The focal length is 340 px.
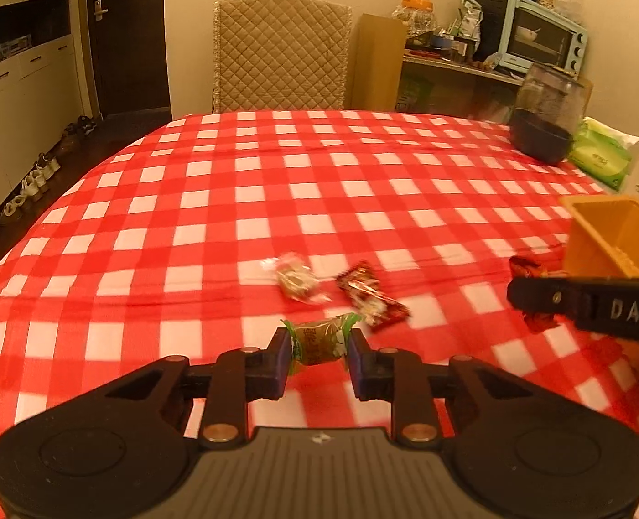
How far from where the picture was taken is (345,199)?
32.6 cm

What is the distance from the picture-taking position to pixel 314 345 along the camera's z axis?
0.470 feet

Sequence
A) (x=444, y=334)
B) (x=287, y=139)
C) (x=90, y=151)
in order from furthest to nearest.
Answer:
(x=90, y=151), (x=287, y=139), (x=444, y=334)

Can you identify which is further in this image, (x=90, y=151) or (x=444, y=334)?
(x=90, y=151)

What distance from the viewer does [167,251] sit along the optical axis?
0.25 m

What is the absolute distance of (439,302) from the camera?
0.781ft

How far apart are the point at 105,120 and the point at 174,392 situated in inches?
125.08

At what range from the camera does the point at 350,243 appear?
278 mm

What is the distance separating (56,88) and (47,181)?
0.77m

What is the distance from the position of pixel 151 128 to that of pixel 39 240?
2.43m

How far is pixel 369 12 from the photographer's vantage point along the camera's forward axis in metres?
1.01

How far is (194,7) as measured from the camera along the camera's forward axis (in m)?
0.91

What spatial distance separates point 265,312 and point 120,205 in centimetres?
20.2

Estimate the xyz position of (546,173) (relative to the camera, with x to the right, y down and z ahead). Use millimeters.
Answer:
(358, -134, 439)

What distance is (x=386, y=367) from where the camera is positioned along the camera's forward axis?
0.10 metres

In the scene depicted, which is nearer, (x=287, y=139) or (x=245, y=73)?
(x=287, y=139)

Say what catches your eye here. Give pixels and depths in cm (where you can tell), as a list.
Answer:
- green tissue pack [601,158]: 46.1 cm
- checked tablecloth [284,183]: 33.8 cm
- quilted chair [282,53]: 90.4 cm
- bin [621,242]
- dark jar [544,119]: 42.4 cm
- clear-wrapped candy [295,279]

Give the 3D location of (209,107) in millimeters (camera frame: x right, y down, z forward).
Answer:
(-428, -587, 1182)
